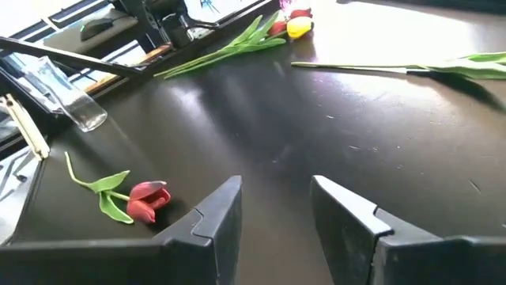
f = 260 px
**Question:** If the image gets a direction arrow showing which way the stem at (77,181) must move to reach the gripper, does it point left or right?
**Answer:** Right

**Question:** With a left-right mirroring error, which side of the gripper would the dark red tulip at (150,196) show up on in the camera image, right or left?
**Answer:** Right

